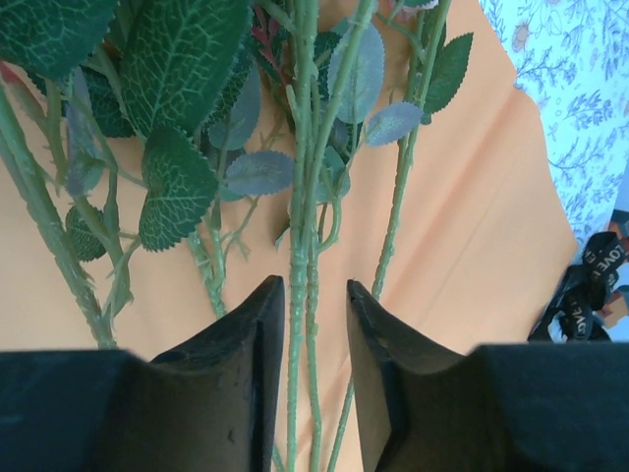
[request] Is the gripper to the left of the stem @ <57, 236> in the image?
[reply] No
